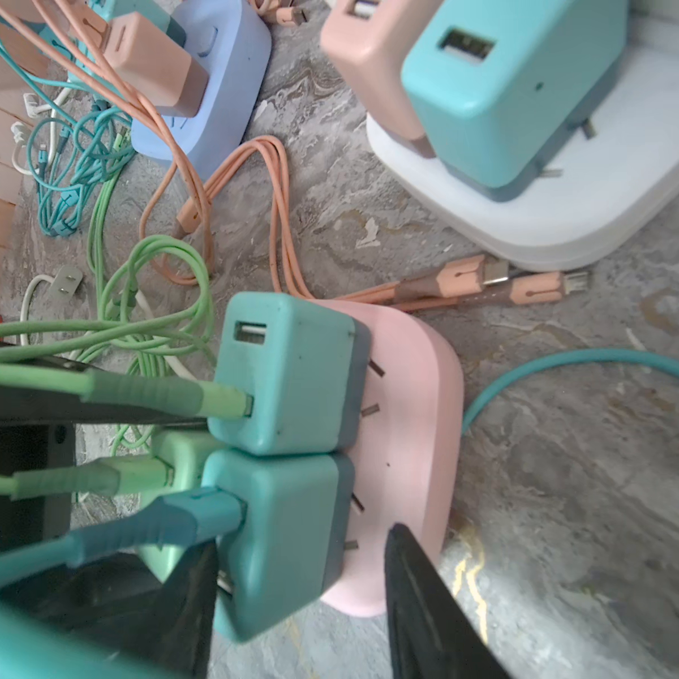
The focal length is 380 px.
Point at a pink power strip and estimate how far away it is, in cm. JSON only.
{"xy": [404, 456], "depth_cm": 11.6}
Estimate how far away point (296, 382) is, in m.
0.100
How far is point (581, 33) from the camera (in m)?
0.076
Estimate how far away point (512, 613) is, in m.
0.122
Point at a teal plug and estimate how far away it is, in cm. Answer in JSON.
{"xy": [294, 347], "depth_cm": 9.9}
